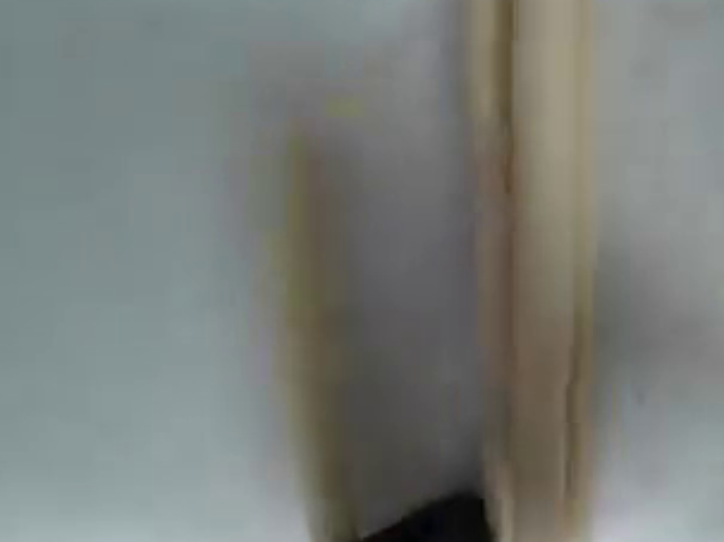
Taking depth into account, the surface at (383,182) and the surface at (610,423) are 0.038 meters apart.
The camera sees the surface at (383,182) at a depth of 0.119 meters.
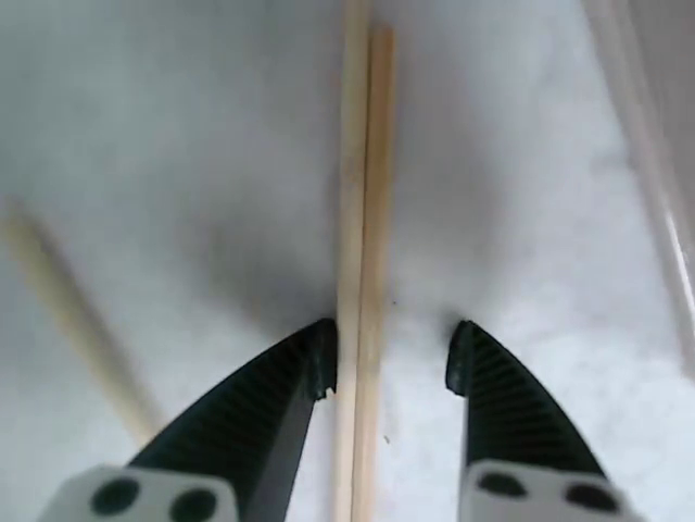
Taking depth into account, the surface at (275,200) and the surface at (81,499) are 0.075 meters apart.
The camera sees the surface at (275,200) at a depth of 0.124 meters.
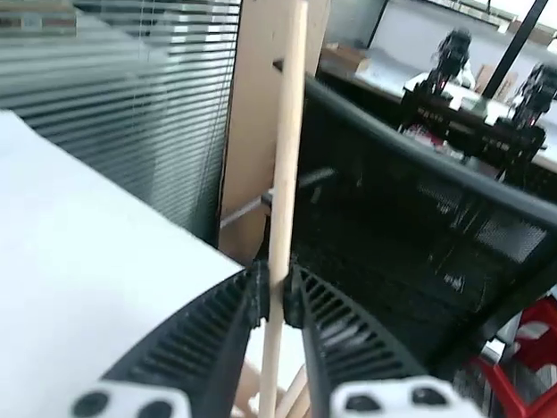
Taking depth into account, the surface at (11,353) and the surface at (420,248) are 0.510 meters apart.
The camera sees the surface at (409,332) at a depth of 0.662 meters.
